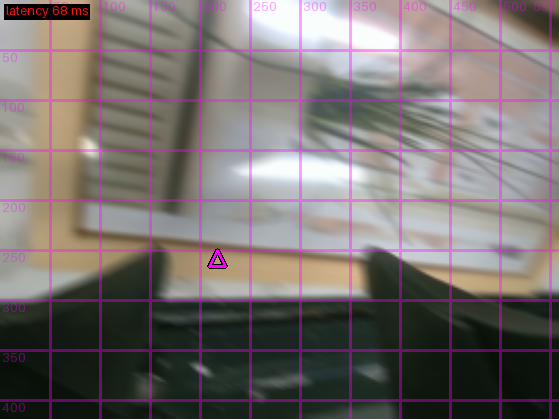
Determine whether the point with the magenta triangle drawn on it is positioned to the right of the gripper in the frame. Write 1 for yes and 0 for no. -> 0
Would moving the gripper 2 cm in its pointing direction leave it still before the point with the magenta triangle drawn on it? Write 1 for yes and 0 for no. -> 1
